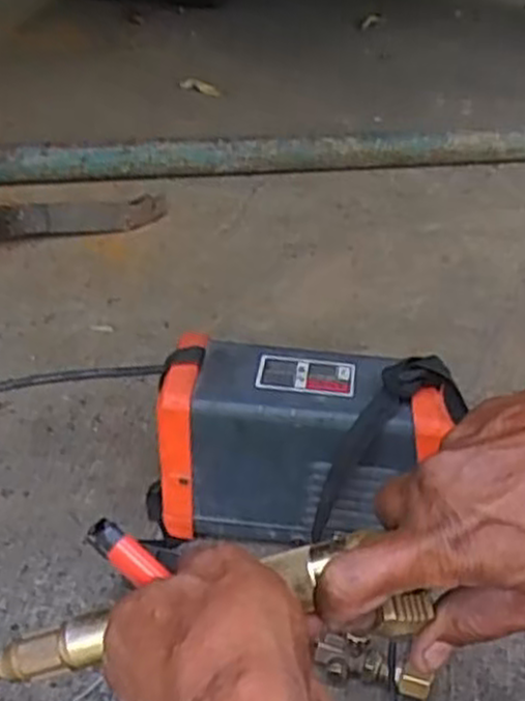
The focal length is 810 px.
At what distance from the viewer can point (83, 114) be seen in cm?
183.6

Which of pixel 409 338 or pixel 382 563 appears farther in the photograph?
pixel 409 338

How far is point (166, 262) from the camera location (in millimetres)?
1168

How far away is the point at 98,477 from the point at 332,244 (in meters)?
0.586

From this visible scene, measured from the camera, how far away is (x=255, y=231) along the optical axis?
1277 millimetres

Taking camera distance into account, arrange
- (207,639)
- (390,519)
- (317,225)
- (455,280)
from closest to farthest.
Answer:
(207,639) → (390,519) → (455,280) → (317,225)

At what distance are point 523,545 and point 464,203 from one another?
122.1 centimetres

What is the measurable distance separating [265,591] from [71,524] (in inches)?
20.43

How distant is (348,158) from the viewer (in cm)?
148.4

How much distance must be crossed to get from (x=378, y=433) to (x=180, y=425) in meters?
0.160

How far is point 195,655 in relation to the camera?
0.255m

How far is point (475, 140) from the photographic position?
155.6 centimetres

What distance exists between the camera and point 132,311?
106.0 cm

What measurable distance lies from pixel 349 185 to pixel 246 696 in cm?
128.3

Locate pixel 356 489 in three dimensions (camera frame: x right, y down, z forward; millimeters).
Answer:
(79, 117, 668)

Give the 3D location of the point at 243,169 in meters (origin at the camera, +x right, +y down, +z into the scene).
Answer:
(-0.031, -0.308, 1.437)

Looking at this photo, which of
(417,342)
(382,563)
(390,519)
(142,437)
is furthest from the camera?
(417,342)

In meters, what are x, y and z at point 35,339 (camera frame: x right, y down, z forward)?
(-0.274, -0.012, 0.997)

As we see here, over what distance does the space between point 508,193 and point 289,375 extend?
95.4 centimetres

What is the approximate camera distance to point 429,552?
283mm

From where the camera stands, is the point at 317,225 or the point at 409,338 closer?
the point at 409,338

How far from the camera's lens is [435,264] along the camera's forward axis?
1.206m

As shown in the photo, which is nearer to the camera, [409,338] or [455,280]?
[409,338]
